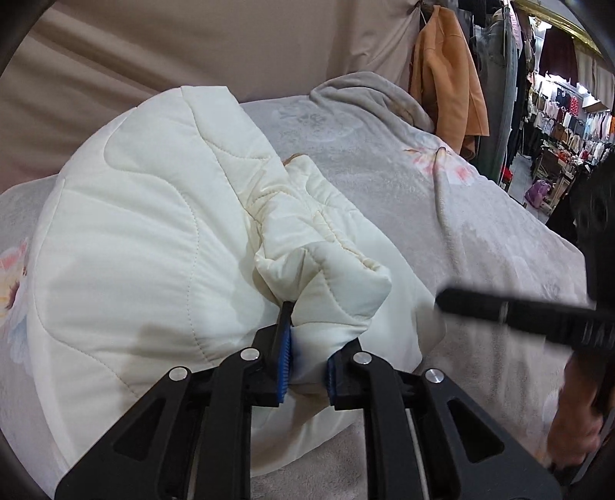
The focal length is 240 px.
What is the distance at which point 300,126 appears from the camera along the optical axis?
430mm

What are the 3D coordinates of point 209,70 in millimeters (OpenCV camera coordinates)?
(-202, -377, 357)

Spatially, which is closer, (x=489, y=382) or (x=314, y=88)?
(x=489, y=382)

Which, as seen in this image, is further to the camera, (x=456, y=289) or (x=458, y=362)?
(x=458, y=362)

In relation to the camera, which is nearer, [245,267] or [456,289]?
[456,289]

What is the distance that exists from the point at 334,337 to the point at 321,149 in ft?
1.204

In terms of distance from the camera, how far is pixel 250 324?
123 mm

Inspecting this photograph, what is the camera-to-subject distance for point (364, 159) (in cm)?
38.6

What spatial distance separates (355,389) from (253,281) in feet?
0.290

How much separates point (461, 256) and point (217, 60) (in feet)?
1.817

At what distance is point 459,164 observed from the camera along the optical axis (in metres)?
0.442

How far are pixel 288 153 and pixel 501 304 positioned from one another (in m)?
0.359

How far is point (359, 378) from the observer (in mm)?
71

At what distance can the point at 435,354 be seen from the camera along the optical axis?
6.37 inches

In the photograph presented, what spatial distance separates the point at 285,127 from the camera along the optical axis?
422 millimetres

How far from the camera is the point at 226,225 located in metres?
0.145

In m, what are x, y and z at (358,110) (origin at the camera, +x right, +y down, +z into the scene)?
(0.124, -0.335, 0.481)

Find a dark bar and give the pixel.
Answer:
[519, 311]
